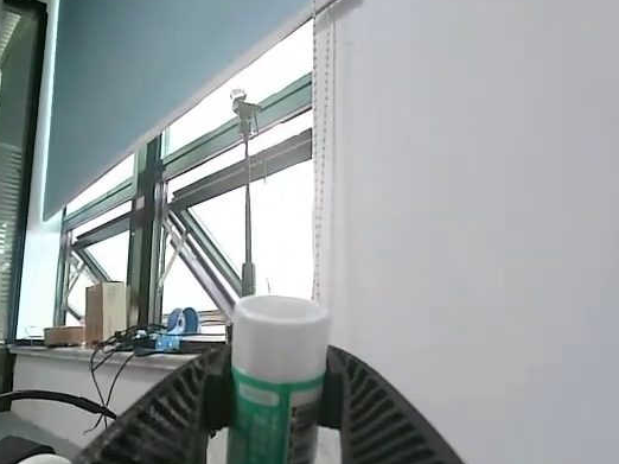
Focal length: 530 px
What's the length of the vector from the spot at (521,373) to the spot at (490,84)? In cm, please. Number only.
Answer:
31.4
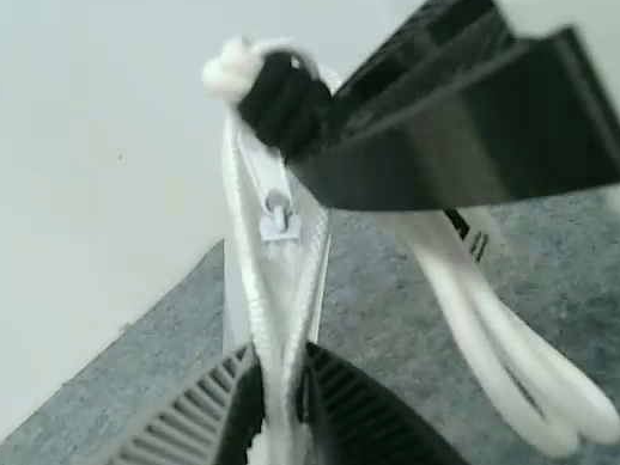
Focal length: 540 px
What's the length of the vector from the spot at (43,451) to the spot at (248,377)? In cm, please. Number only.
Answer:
33.2
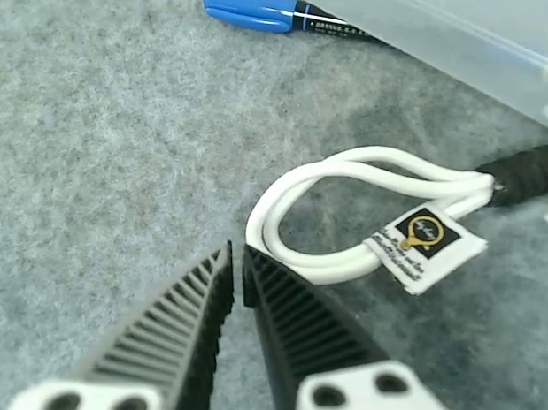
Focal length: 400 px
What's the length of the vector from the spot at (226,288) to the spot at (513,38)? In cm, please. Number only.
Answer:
14.0
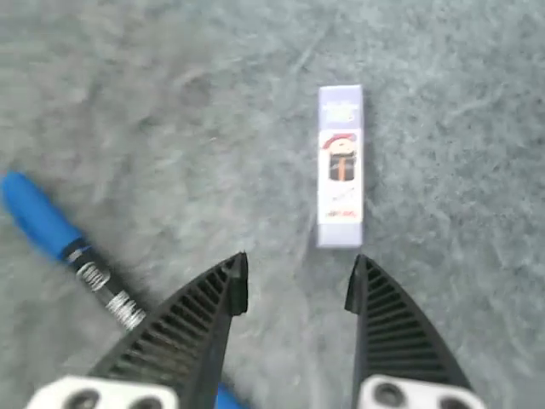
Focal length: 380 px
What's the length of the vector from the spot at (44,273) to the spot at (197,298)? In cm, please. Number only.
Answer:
18.0
